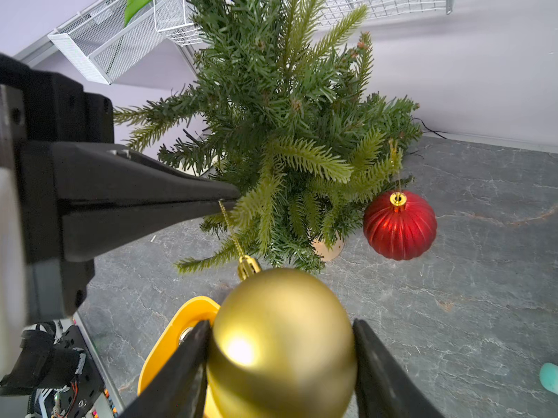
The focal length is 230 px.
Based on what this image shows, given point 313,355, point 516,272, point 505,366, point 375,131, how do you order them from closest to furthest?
point 313,355 < point 375,131 < point 505,366 < point 516,272

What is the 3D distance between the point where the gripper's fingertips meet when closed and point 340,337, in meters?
0.029

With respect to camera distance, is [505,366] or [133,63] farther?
[133,63]

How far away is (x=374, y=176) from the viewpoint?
17.7 centimetres

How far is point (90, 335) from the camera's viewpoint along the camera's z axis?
0.532m

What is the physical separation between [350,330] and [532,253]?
412 millimetres

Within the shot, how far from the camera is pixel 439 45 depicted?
1.261 ft

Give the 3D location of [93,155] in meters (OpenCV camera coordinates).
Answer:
(-0.067, -0.018, 0.084)

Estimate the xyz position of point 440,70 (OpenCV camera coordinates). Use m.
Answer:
(0.286, -0.230, 0.411)

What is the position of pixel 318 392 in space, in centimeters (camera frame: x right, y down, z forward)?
(1.2, 5.0, 7.0)

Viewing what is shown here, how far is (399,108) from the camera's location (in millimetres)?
184

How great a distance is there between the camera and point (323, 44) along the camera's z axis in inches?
8.00

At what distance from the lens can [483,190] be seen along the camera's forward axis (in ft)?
1.291

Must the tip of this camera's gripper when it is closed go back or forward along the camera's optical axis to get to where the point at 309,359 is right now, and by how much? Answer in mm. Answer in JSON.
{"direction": "back", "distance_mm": 25}

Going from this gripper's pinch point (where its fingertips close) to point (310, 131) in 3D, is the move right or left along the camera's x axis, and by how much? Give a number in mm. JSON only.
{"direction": "right", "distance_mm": 26}

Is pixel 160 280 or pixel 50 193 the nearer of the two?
pixel 50 193

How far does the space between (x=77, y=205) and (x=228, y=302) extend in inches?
2.43

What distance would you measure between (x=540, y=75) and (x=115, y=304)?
88.4 cm

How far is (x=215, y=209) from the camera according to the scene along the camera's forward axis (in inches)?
5.01

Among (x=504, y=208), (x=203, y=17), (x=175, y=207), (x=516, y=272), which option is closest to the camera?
(x=175, y=207)

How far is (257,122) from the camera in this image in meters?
0.233

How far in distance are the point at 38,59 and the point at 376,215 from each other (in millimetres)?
773

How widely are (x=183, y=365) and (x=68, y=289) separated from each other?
48 mm

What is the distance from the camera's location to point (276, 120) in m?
0.218

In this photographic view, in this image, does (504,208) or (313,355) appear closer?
(313,355)

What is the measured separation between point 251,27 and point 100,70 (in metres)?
0.535

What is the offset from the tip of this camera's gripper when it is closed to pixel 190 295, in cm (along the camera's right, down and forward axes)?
(-18.5, 11.9, 39.6)
